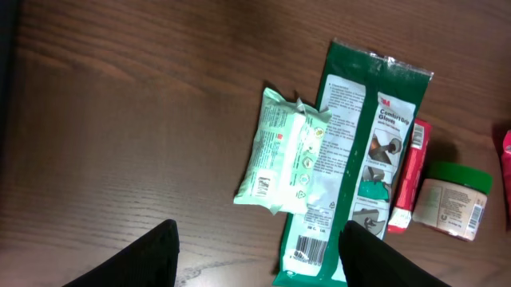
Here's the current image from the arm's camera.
Question: Determine which of the red snack bag at (400, 219) and the package at (290, 134) is farther from the gripper's fingertips and name it.
a. the package
b. the red snack bag
Answer: b

Question: Getting the jar at (457, 186) to the package at (290, 134) means moving it which way on screen, right or left?
a. left
b. right
Answer: a

Question: Which vertical direction in the frame gets the package at (290, 134) over to the jar at (457, 186)?
a. up
b. down
Answer: b

Question: Would the gripper's fingertips be short of the jar at (457, 186) after a 9.2 cm push forward?
a. Yes
b. No
Answer: a

